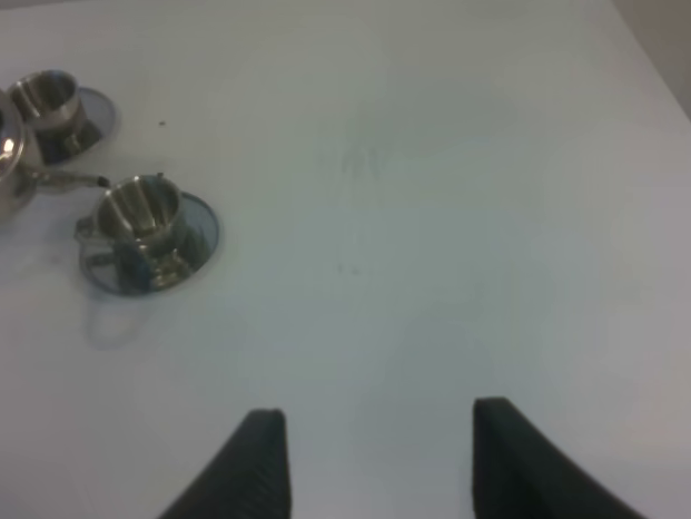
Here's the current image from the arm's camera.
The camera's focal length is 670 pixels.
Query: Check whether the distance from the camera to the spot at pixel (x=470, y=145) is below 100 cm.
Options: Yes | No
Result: Yes
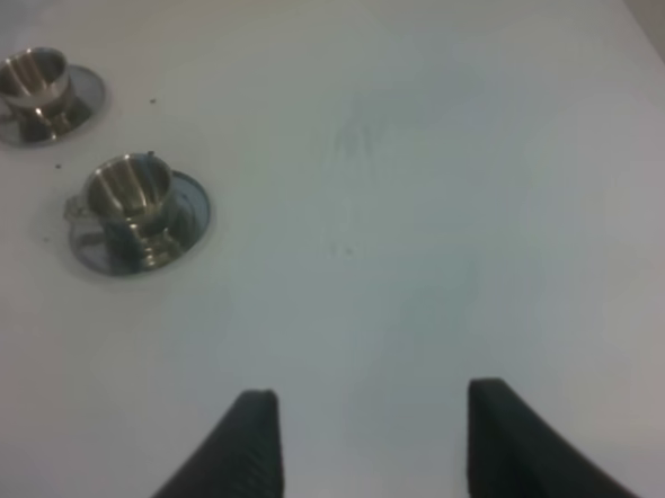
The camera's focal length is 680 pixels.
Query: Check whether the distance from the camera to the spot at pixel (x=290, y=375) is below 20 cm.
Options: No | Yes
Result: No
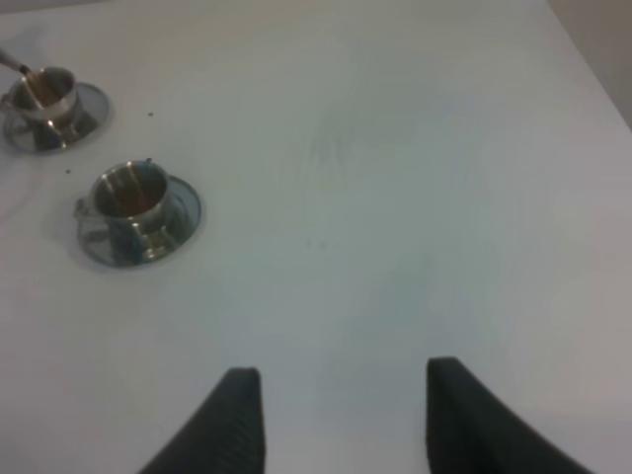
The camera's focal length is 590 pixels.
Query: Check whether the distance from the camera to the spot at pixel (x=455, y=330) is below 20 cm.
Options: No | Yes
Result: No
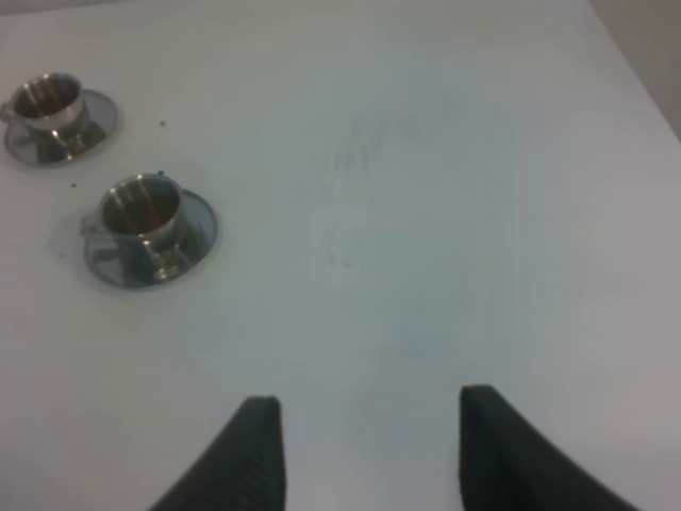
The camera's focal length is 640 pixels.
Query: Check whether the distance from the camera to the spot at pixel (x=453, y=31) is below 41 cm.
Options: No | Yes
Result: No
